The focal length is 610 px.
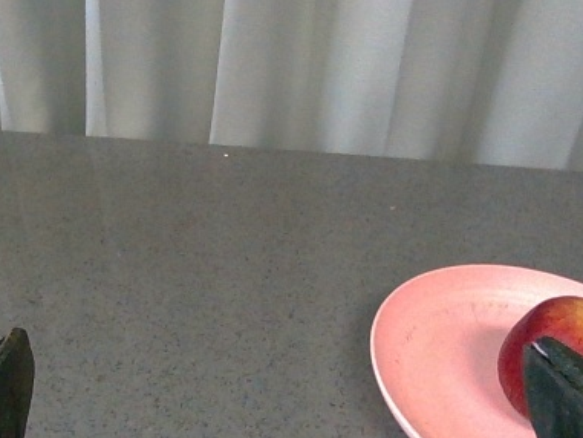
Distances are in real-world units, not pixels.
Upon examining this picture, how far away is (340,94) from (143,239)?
0.298 metres

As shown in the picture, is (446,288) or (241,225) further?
(241,225)

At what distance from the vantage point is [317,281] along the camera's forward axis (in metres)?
0.526

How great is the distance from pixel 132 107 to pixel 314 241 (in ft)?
0.975

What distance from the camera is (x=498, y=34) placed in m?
0.696

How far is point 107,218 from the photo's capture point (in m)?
0.587

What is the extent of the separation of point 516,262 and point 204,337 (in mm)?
296

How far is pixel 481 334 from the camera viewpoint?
0.478 meters

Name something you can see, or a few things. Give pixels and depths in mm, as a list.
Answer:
- apple (579, 334): 380 mm

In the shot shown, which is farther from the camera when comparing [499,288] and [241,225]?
[241,225]

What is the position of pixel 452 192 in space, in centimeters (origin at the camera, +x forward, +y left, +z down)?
(68.6, -17.1, -2.9)

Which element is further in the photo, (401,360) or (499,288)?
(499,288)

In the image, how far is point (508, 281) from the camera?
514 mm

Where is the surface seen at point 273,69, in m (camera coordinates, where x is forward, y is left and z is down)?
(0.703, 0.022, -0.170)

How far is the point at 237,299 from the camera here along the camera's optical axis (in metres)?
0.493

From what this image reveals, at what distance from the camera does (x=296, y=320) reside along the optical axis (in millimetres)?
477

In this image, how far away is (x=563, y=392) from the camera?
0.094 meters

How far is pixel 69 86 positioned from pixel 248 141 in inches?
9.12
